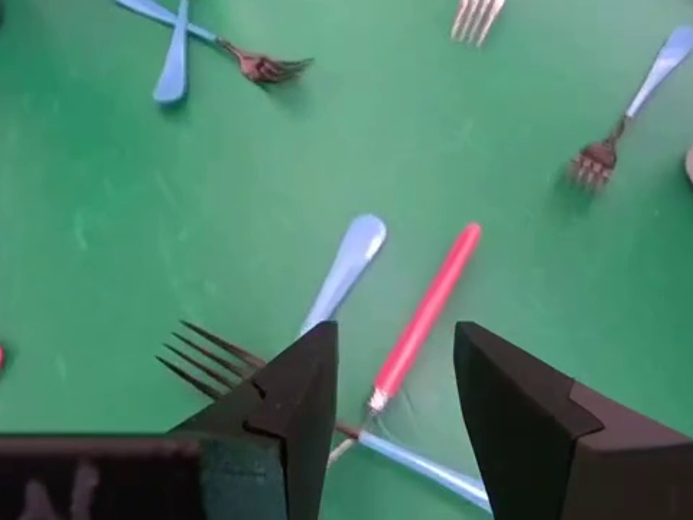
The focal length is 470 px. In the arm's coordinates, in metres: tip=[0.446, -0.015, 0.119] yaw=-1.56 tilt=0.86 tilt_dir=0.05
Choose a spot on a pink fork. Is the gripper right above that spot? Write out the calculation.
Pink fork: at (423, 312)
Spot straight below the gripper: (385, 426)
Offset right in the image: about 0.019 m
Offset up in the image: about 0.051 m
Image right, in the arm's axes = (cos(yaw), sin(yaw)) = (cos(-1.56), sin(-1.56)) = (0.011, -1.000)
Image up, in the arm's axes = (-sin(yaw), cos(yaw)) = (1.000, 0.011)
Move = offset right * image right + offset up * image up = 0.019 * (0.011, -1.000) + 0.051 * (1.000, 0.011) = (0.051, -0.018) m
New position = tip + move = (0.446, -0.015) + (0.051, -0.018) = (0.497, -0.033) m
Distance to move = sqrt(0.051^2 + (-0.018)^2) = 0.054 m
Lined up (within 0.02 m)? 0.054 >= 0.02, so no
